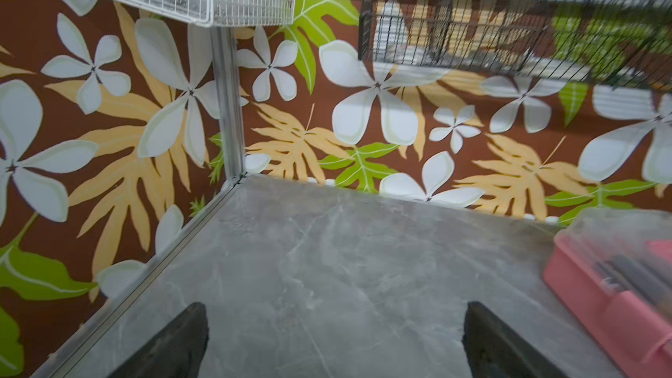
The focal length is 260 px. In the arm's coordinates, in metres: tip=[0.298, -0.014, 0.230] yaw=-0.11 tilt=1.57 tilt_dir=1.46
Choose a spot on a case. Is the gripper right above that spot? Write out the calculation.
Case: pixel (628, 295)
Spot straight below the gripper: below the image
Error right in the image ~ 0.354 m
Error up in the image ~ 0.145 m
Image right, in the arm's axes = (cos(yaw), sin(yaw)) = (cos(-0.11), sin(-0.11)) = (0.994, -0.110)
Image up, in the arm's axes = (-sin(yaw), cos(yaw)) = (0.110, 0.994)
Move = error right * image right + error up * image up = 0.354 * (0.994, -0.110) + 0.145 * (0.110, 0.994) = (0.368, 0.105) m
Target = tip + move = (0.298, -0.014) + (0.368, 0.105) = (0.666, 0.091) m
Distance to move = sqrt(0.368**2 + 0.105**2) = 0.383 m
Lined up (within 0.02 m)? 0.383 >= 0.02, so no
